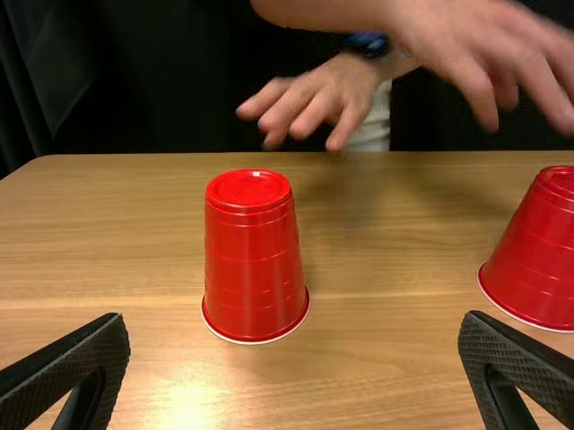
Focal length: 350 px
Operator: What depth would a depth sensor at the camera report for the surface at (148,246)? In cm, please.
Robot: 37.8
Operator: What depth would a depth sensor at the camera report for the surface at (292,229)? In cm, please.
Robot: 26.0
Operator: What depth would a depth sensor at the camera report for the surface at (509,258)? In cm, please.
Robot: 29.8
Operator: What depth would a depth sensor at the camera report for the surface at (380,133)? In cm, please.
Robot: 64.1
